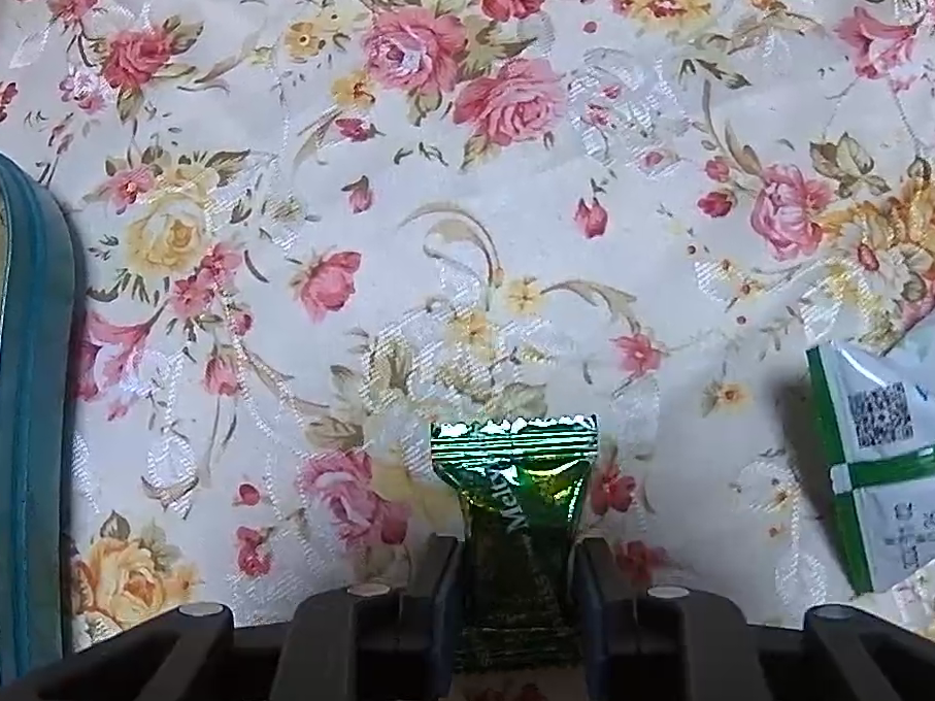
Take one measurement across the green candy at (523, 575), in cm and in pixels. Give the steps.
Actual size: about 4.8 cm
Opposite edges: (513, 421), (529, 666)
Size in pixels = sqrt((529 - 513)^2 + (666 - 421)^2) = 246 px
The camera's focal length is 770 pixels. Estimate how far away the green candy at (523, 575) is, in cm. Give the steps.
Distance = focal length * actual size / size in pixels = 770 * 4.8 / 246 = 15.0 cm
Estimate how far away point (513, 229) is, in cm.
17.6
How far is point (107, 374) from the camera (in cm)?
16.7
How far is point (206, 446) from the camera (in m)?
0.165
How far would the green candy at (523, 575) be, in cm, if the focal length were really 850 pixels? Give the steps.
Distance = focal length * actual size / size in pixels = 850 * 4.8 / 246 = 16.6 cm
